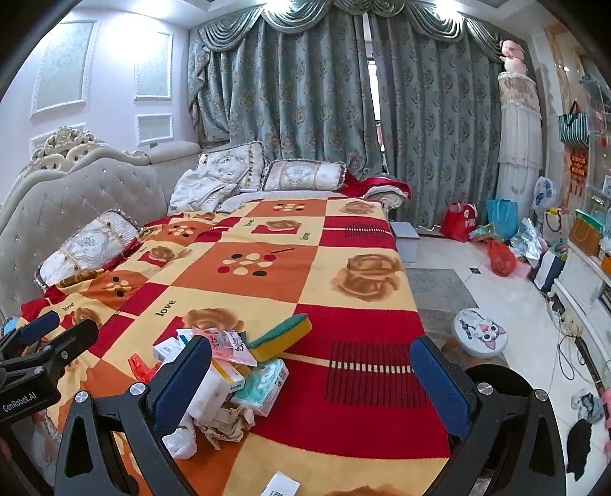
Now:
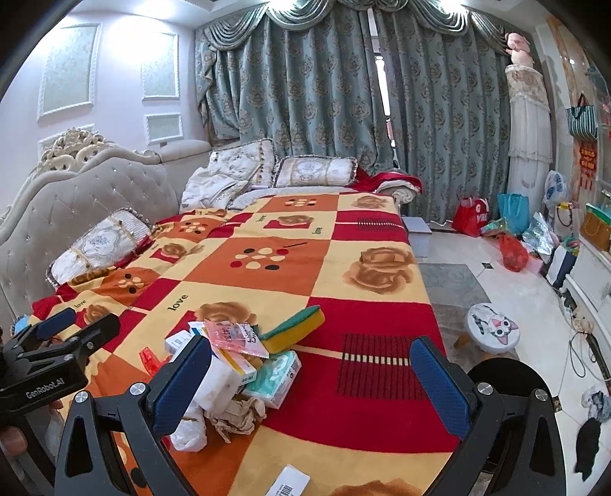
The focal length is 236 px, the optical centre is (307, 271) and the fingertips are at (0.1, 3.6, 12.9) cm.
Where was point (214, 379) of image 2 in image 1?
[203, 388]
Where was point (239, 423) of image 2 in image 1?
[228, 430]
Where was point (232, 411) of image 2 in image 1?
[221, 419]
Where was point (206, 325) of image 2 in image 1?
[194, 332]
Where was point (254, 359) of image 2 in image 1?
[242, 367]
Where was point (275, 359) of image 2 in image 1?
[262, 367]
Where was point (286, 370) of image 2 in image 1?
[274, 378]
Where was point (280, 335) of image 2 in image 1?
[268, 343]
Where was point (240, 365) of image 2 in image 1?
[228, 373]
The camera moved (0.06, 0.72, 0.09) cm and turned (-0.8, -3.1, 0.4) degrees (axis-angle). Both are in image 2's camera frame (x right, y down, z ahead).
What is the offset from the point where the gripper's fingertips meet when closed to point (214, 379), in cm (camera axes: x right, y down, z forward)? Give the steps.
Match in image 1: (203, 388)
Lens distortion: too large to triangulate
Estimated depth ≈ 21.2 cm
Right of the camera ≈ -9.6 cm
Down from the camera ≈ 11.2 cm
Offset = (right, down, depth) − fingertips = (-9.6, 11.2, 21.2) − (0.1, 3.6, 12.9) = (-9.7, 7.6, 8.3) cm
Would closing now pinch that exact spot? no
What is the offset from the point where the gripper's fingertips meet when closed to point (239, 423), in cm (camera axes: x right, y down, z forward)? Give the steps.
Match in image 1: (228, 430)
Lens distortion: too large to triangulate
Estimated depth ≈ 21.8 cm
Right of the camera ≈ -7.6 cm
Down from the camera ≈ 17.1 cm
Offset = (right, down, depth) − fingertips = (-7.6, 17.1, 21.8) − (0.1, 3.6, 12.9) = (-7.7, 13.5, 8.9) cm
Would closing now pinch that exact spot? no
